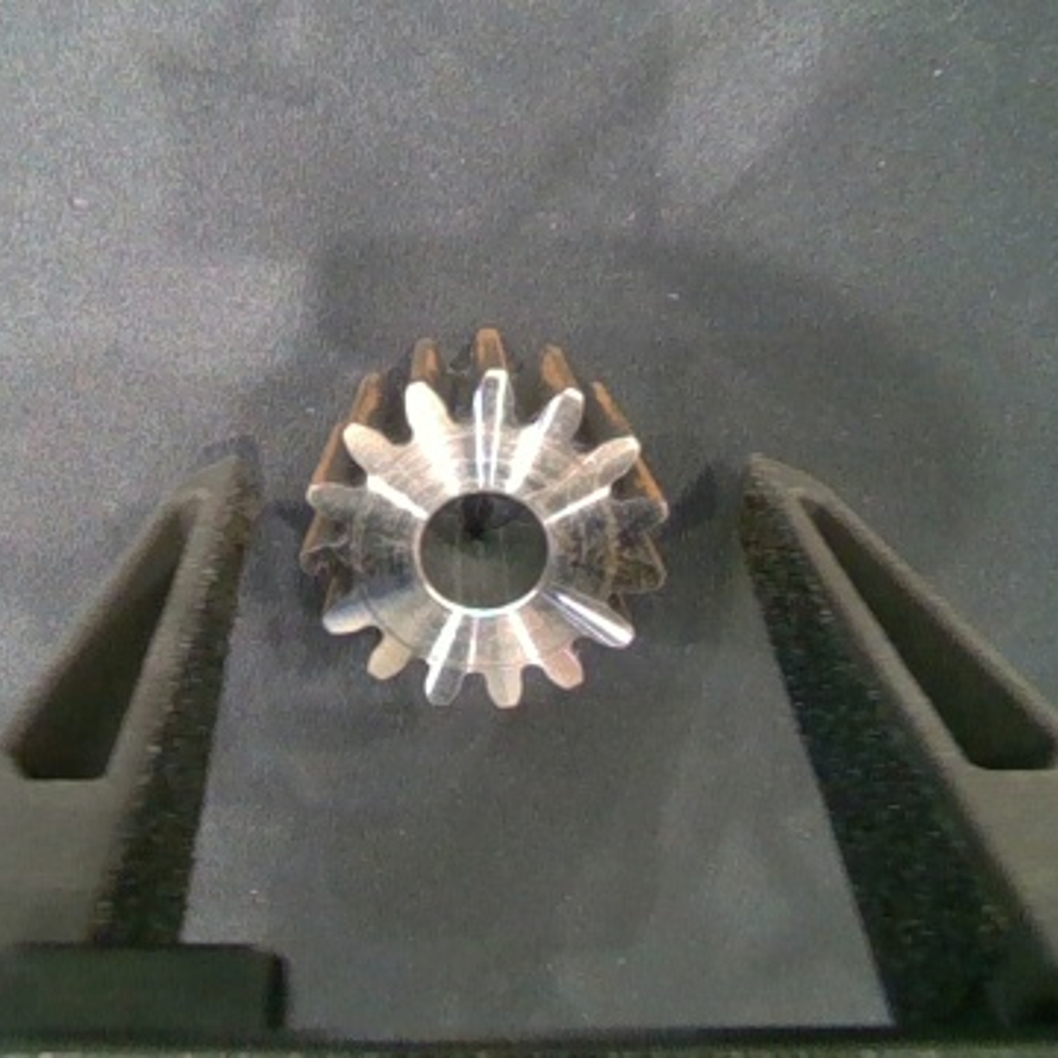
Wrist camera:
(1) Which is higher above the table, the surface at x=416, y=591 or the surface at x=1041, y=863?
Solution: the surface at x=1041, y=863
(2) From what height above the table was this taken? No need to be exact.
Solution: 128 millimetres
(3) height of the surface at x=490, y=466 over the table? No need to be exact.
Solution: 27 millimetres
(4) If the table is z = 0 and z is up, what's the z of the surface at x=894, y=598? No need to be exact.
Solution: 37 millimetres
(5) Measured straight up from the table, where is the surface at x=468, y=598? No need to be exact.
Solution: 28 millimetres
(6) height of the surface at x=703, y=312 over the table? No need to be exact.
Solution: 0 millimetres
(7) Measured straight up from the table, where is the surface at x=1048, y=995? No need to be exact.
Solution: 79 millimetres
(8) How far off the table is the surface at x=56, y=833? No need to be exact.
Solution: 70 millimetres
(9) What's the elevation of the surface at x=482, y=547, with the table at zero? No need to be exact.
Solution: 24 millimetres
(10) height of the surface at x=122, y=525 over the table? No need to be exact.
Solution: 0 millimetres
